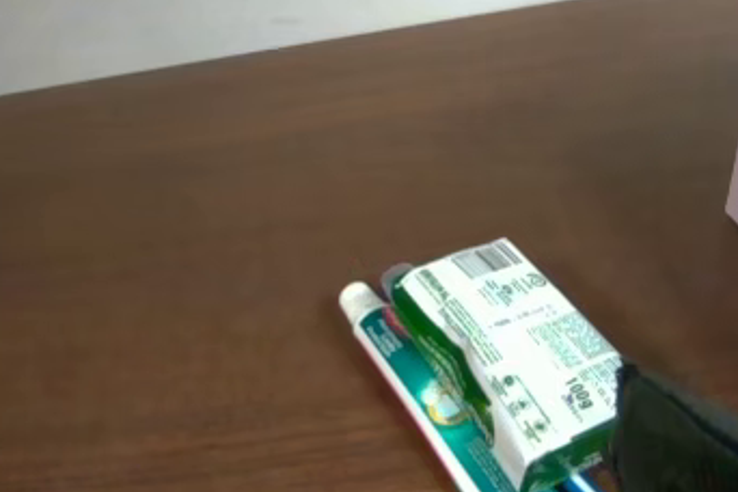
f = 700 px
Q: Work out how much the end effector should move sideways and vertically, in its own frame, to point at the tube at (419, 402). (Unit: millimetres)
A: right 54 mm and down 130 mm
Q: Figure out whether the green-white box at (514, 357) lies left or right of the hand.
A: right
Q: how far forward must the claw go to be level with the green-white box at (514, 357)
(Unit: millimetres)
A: around 118 mm
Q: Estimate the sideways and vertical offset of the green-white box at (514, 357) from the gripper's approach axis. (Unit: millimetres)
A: right 82 mm and down 95 mm
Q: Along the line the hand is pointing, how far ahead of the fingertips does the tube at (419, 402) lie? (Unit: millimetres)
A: around 132 mm
